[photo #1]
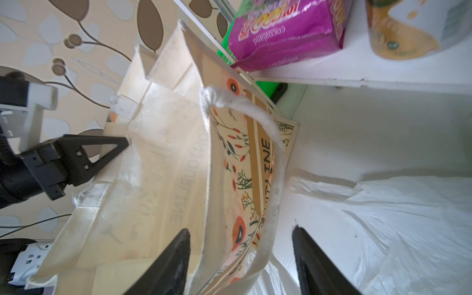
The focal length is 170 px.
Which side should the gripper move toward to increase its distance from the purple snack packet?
left
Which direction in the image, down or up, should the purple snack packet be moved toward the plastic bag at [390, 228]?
down
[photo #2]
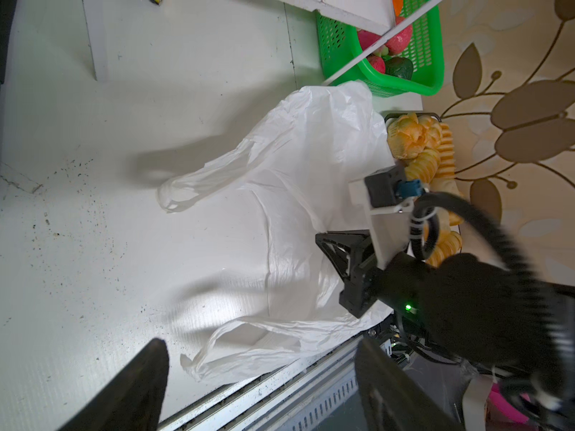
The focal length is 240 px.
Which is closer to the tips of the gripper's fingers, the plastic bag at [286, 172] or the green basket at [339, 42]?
the plastic bag
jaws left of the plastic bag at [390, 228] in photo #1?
yes
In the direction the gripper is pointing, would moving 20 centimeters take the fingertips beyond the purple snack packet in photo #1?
yes
